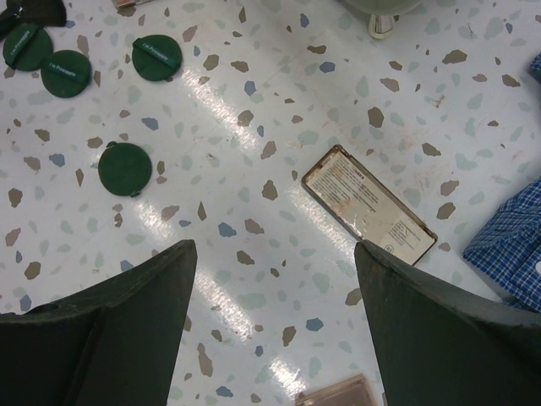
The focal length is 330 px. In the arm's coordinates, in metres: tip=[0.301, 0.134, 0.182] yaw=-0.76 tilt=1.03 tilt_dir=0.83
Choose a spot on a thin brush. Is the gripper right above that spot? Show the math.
Thin brush: pixel (44, 13)
Spot straight below the gripper: (282, 254)
Gap right in the image ≈ -0.253 m
Gap up in the image ≈ 0.253 m
Image right, in the arm's axes = (cos(yaw), sin(yaw)) = (cos(-0.76), sin(-0.76)) = (0.725, -0.689)
Image up, in the arm's axes = (-sin(yaw), cos(yaw)) = (0.689, 0.725)
Move = gap right × image right + gap up × image up = -0.253 × (0.725, -0.689) + 0.253 × (0.689, 0.725) = (-0.009, 0.358) m
Target = tip + move = (0.301, 0.134) + (-0.009, 0.358) = (0.292, 0.492) m
Length of the move = √((-0.009)² + 0.358²) = 0.358 m
Lined up (within 0.02 m)? 0.358 ≥ 0.02, so no
